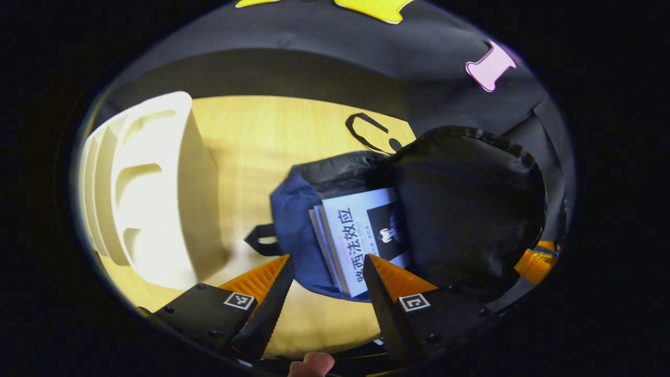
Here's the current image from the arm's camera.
i need the depth for the open schoolbag at (298, 225)
Tell me briefly. Answer: Looking through the camera, the open schoolbag at (298, 225) is about 9.5 in away.
In terms of depth, which comes first from the camera: pixel (220, 290) or pixel (380, 101)? Tell me briefly. Answer: Looking at pixel (220, 290) and pixel (380, 101), what sits nearer the lens is pixel (220, 290).
Compute the depth difference, pixel (414, 125) minus pixel (252, 90). Tell me briefly. Answer: The depth gap between pixel (252, 90) and the farther pixel (414, 125) is 9.3 in.
Depth to pixel (379, 70), please. Tell me briefly. Answer: In this image, the depth of pixel (379, 70) is roughly 11.5 in.
Could you check if pixel (320, 187) is closer to the camera than 15 in? Answer: Yes
distance camera pixel (286, 122)
Tell me briefly. Answer: The estimated depth of pixel (286, 122) from the camera is 13.2 in.
I'm wondering how far the open schoolbag at (298, 225) is from pixel (379, 70). Tell me briefly. Answer: The 3D distance between pixel (379, 70) and the open schoolbag at (298, 225) comes to 16.5 in.
